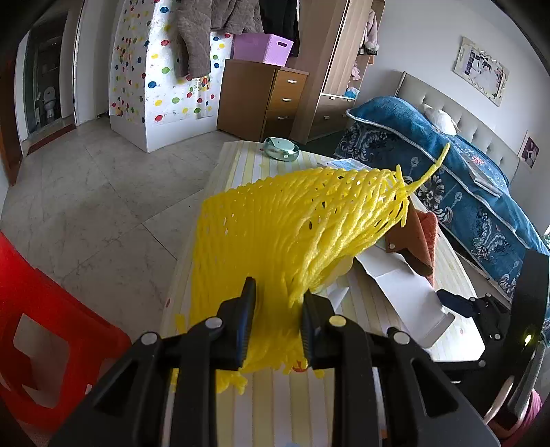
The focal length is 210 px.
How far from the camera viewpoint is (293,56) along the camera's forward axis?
1170 mm

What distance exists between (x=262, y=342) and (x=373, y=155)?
0.650m

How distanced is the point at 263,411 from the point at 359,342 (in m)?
0.103

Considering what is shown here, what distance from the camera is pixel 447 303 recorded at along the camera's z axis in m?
0.166

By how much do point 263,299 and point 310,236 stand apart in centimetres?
3.8

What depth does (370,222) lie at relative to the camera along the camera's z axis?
4.31 inches

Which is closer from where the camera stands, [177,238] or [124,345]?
[124,345]

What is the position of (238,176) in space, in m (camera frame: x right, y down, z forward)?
(-0.053, -0.081, 0.301)

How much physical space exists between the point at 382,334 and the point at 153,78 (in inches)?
54.37

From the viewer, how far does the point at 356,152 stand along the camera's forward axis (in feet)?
1.982

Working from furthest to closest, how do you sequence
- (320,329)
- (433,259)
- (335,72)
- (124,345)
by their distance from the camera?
(335,72) > (124,345) > (433,259) > (320,329)

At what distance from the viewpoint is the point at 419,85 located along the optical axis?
1490 mm

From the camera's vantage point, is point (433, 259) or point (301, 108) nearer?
point (433, 259)

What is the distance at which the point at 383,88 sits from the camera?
5.917ft

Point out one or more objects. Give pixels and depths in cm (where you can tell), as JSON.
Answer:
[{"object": "brown coat", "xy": [203, 31]}, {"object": "white polka-dot cabinet", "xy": [161, 82], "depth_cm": 85.4}, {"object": "blue quilt", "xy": [457, 192]}, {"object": "wooden drawer chest", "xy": [264, 100], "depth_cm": 115.5}, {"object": "lilac bin", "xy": [263, 48]}]

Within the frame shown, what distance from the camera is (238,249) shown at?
11.7 centimetres

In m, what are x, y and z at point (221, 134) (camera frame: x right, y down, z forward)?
(-0.401, -0.740, 1.447)

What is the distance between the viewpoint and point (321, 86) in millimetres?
1238
